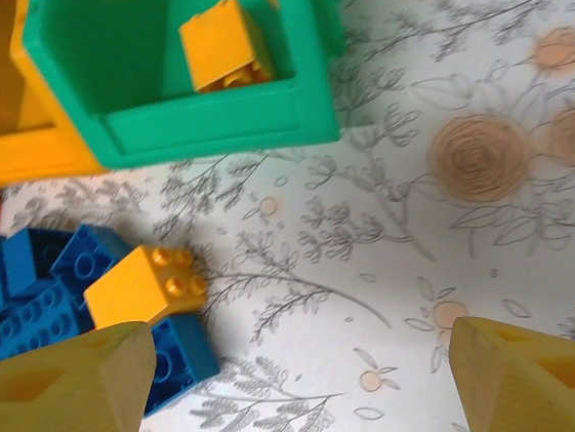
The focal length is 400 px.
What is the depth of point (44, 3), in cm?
16.4
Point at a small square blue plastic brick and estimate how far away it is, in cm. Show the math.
Position in the image: (188, 362)
Edge pixels: (153, 329), (184, 392)
Size in the image = √((184 − 153)² + (392 − 329)²) = 70 px
Physical size ≈ 3.0 cm
Distance = focal length × physical size / size in the image = 400 × 3.0 / 70 = 17.1 cm
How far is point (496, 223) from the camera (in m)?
0.160
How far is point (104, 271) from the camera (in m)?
0.203
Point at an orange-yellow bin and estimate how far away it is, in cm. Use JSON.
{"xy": [22, 139], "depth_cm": 20.5}
